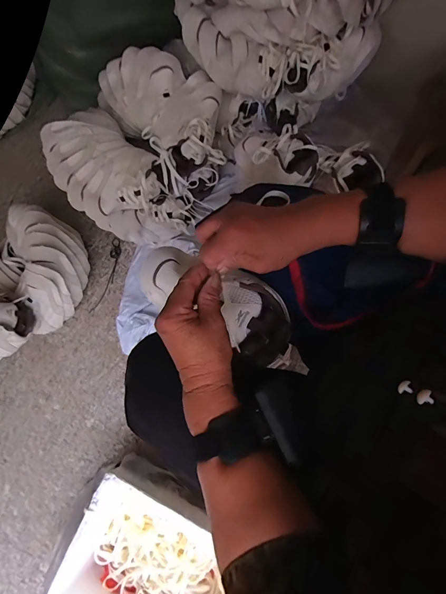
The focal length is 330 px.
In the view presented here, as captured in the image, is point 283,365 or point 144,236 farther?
point 144,236

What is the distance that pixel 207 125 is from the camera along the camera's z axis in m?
0.780

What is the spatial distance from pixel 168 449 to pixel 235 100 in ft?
2.735

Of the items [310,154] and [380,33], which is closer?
[310,154]

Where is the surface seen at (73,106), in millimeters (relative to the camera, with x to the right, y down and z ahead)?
(-560, -713, 1227)

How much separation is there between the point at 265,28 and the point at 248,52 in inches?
2.25

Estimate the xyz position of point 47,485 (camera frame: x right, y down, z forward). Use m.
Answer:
(-0.436, 0.470, 0.818)

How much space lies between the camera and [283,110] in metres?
0.861

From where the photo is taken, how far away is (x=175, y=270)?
17.99 inches

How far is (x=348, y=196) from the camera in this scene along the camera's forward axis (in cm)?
31.2

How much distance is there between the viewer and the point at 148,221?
0.862 metres

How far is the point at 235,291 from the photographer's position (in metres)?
0.421

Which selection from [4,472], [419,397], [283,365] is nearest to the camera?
[419,397]

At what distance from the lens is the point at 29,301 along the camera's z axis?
0.837 metres

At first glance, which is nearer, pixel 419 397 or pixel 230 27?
pixel 419 397

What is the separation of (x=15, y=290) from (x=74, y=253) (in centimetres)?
19.1

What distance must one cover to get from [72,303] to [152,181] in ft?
1.263

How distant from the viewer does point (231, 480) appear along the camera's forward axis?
0.258 m

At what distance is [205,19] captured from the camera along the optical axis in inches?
27.57

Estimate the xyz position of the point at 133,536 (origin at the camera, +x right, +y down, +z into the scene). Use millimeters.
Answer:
(-190, 507, 694)

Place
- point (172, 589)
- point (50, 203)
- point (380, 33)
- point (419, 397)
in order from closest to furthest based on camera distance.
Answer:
point (419, 397) < point (172, 589) < point (380, 33) < point (50, 203)

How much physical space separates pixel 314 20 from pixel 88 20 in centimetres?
52.3

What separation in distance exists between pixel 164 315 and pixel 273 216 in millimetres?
139
